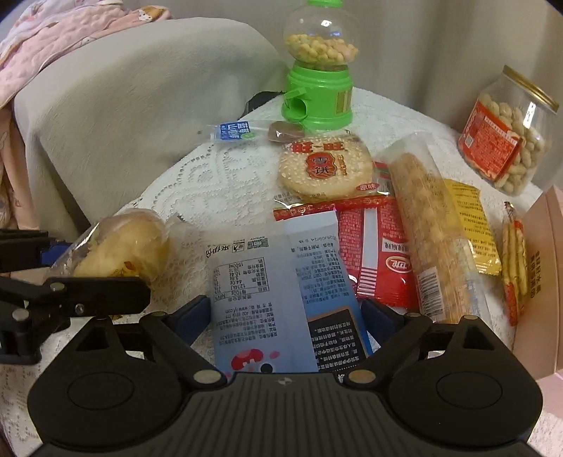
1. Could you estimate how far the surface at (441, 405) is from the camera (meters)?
0.041 m
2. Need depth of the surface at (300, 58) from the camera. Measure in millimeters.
224 mm
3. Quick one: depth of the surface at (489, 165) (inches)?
9.2 in
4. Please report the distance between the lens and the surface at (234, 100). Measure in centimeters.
27.9 cm
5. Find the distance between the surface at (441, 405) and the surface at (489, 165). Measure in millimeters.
308 mm
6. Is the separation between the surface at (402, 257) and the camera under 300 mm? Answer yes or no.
yes
